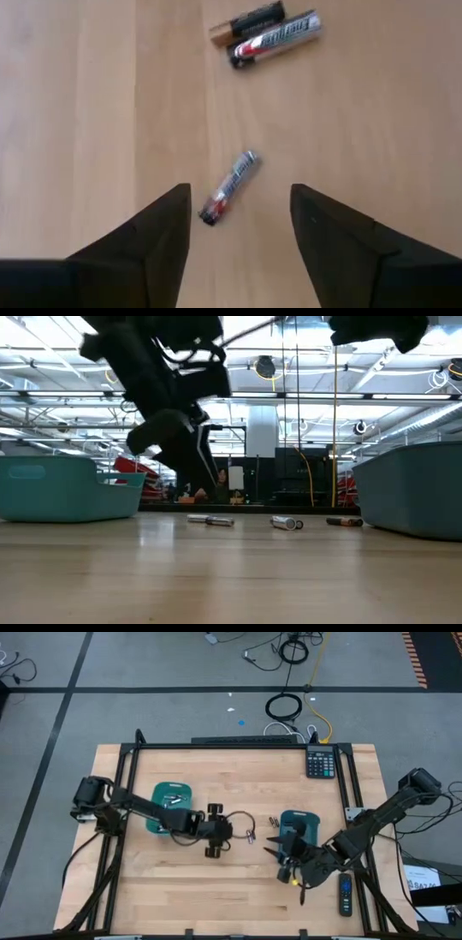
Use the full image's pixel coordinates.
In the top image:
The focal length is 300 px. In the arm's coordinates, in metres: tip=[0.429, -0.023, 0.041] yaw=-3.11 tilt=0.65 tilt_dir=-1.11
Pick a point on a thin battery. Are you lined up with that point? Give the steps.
Thin battery: at (230, 186)
Where the gripper would land if lowered vertically: (267, 201)
Gap right in the image ≈ -0.020 m
Gap up in the image ≈ 0.008 m
Image right, in the arm's axes = (cos(yaw), sin(yaw)) = (cos(-3.11), sin(-3.11)) = (-1.000, -0.032)
Image up, in the arm's axes = (-sin(yaw), cos(yaw)) = (0.032, -1.000)
Move = gap right * image right + gap up * image up = -0.020 * (-1.000, -0.032) + 0.008 * (0.032, -1.000) = (0.020, -0.007) m
Target = tip + move = (0.429, -0.023) + (0.020, -0.007) = (0.449, -0.030) m
Distance to move = sqrt(0.020^2 + (-0.007)^2) = 0.021 m
Lined up (within 0.02 m)? 0.021 >= 0.02, so no
